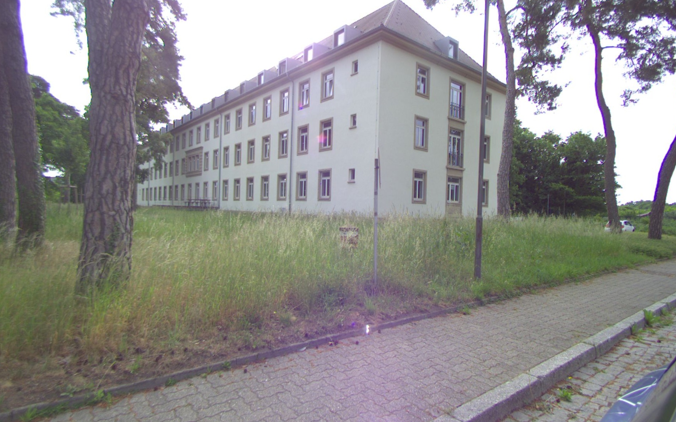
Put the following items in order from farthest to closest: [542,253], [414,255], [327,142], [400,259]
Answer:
1. [327,142]
2. [542,253]
3. [414,255]
4. [400,259]

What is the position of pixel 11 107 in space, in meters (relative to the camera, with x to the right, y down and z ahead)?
(-6.00, -1.84, 6.79)

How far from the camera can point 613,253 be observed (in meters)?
11.8

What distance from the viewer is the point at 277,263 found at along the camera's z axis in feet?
18.2

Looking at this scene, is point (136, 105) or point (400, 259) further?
point (400, 259)

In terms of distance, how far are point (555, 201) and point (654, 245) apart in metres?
63.7

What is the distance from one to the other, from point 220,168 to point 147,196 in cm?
3274

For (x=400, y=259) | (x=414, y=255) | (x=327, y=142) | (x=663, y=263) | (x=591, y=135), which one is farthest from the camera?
(x=591, y=135)

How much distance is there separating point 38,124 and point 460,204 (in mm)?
26702

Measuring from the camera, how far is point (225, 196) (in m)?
41.5

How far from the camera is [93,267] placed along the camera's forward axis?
399cm

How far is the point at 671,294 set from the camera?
7235 millimetres

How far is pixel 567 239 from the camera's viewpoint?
10132 mm

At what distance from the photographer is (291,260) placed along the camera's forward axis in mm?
5388

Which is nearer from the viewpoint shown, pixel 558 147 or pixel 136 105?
pixel 136 105

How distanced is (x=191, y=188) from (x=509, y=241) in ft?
155

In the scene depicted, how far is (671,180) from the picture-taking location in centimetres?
1813

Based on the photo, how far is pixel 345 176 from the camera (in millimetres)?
25576

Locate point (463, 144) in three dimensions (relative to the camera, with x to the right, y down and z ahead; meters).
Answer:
(9.58, -4.87, 29.21)

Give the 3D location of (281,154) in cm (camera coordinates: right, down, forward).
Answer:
(-482, -460, 3205)

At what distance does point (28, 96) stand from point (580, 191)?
255 feet

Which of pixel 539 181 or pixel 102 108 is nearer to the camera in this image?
pixel 102 108

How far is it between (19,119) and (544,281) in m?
10.2
